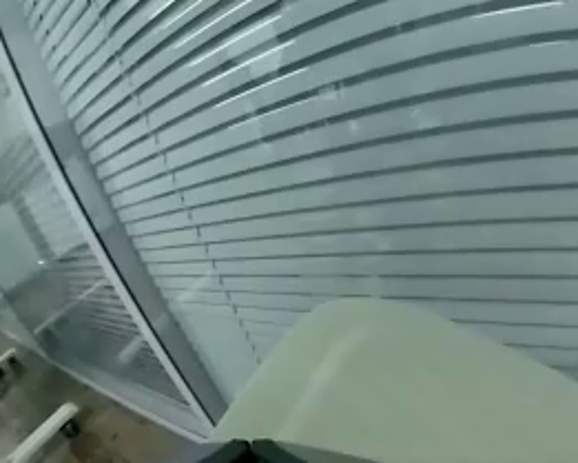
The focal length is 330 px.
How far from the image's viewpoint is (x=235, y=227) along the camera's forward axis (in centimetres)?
32.2

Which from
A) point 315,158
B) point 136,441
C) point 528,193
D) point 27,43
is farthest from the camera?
point 136,441

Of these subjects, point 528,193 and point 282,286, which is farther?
point 282,286

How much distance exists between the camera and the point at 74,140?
1.221ft

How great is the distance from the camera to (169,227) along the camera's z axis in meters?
0.374

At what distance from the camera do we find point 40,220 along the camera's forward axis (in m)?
0.482

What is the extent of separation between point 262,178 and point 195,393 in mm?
394

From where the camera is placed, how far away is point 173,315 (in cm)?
47.1

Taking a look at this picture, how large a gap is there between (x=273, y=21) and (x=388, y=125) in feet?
0.336

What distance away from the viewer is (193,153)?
0.990 feet

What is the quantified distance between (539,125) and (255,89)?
18.4 cm

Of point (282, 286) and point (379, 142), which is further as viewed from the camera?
point (282, 286)

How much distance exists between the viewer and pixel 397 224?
0.788ft

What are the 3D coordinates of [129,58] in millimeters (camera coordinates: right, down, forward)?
(-144, -163, 277)

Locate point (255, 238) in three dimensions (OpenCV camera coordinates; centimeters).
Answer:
(-3.2, 0.6, 31.8)

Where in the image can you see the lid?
(441, 388)

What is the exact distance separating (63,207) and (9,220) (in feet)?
0.861

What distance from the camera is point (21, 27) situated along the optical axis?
30.6cm
